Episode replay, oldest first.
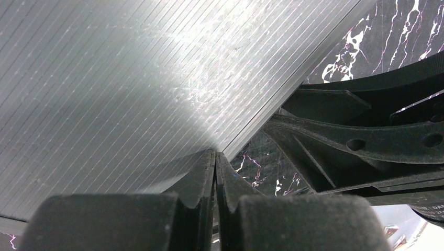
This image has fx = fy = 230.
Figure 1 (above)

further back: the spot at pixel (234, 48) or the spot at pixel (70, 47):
spot at pixel (234, 48)
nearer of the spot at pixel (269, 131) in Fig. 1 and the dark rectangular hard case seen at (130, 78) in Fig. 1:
dark rectangular hard case seen at (130, 78) in Fig. 1
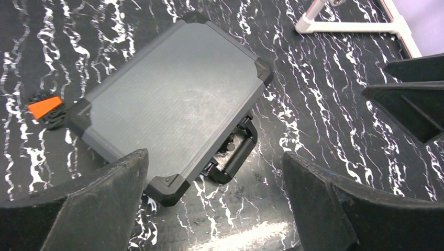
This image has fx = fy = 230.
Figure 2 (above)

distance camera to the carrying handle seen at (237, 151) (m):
0.450
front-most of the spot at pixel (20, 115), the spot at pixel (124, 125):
spot at pixel (124, 125)
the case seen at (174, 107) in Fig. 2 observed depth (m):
0.365
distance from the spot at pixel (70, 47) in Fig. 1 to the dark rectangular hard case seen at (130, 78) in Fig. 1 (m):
0.027
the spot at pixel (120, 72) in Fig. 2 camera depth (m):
0.363
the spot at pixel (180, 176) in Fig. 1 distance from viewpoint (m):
0.146
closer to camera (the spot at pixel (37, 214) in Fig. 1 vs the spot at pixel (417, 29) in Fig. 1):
spot at pixel (37, 214) in Fig. 1
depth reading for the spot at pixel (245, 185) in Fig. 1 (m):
0.086
